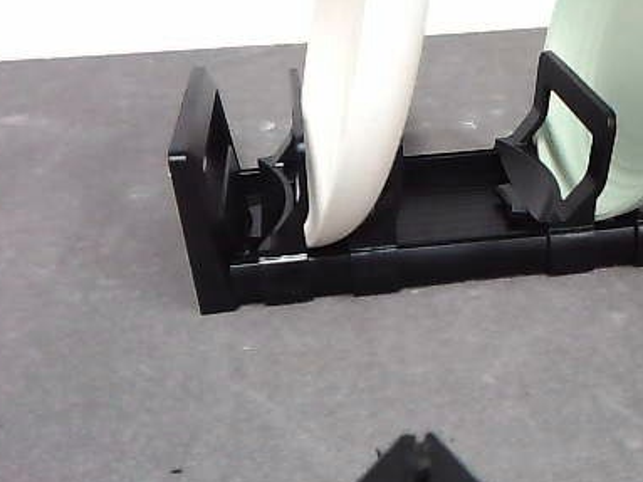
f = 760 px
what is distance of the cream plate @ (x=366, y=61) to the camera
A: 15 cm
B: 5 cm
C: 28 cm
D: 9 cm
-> C
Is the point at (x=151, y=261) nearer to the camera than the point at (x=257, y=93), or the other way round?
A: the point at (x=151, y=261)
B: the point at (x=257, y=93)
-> A
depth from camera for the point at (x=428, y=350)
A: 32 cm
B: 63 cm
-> A
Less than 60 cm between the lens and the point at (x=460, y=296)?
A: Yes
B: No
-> A
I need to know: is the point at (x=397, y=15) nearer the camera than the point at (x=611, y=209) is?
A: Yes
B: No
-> A
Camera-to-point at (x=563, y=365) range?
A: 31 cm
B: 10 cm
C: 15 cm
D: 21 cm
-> A
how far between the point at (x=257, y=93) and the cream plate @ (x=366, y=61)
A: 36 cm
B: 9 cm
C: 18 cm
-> A
